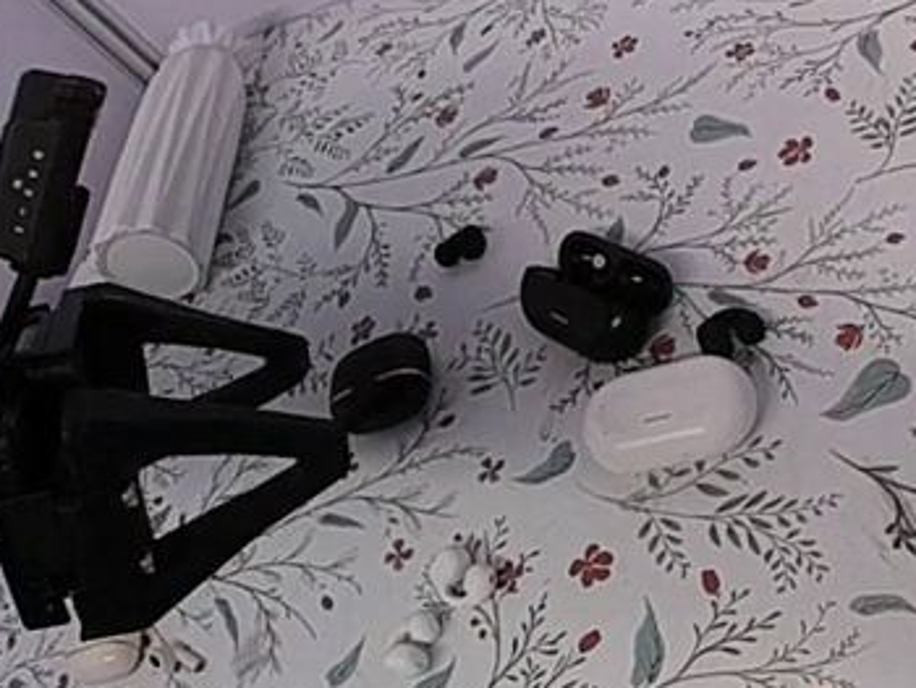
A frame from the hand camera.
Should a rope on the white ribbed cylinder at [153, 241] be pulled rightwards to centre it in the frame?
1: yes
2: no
1: yes
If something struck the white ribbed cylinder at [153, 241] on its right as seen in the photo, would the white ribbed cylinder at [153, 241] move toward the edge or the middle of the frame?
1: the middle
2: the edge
2: the edge
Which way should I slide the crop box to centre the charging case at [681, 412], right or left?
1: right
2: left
1: right
